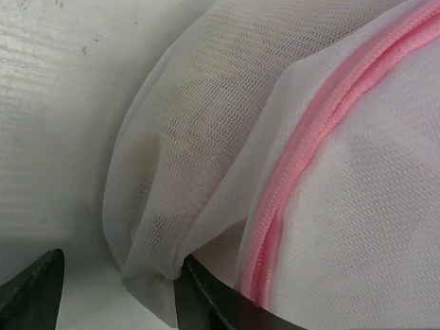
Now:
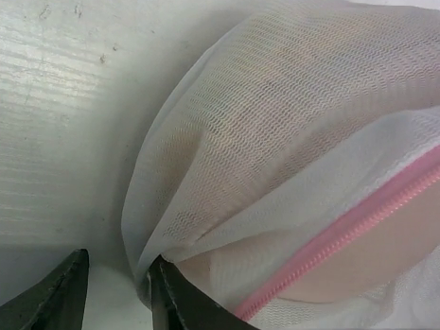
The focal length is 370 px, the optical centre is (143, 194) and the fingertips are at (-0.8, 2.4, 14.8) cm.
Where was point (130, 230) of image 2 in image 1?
[110, 227]
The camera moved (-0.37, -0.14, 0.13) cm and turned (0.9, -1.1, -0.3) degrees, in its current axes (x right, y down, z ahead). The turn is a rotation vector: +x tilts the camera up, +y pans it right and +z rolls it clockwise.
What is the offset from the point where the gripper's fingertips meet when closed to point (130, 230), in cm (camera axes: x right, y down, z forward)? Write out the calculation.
In image 1: (110, 227)
Lens distortion: too large to triangulate
Depth ≈ 14.9 cm
Right of the camera = (x - centre x) * depth / focal length = (130 - 143) * 14.9 / 370 = -0.5 cm
Down from the camera = (y - centre y) * depth / focal length = (230 - 194) * 14.9 / 370 = 1.4 cm
From the fingertips = (right, down, depth) - fingertips = (-0.5, 1.4, 14.9) - (-0.8, 2.4, 14.8) = (0.3, -1.0, 0.1) cm
Is that point where the fingertips would close? maybe
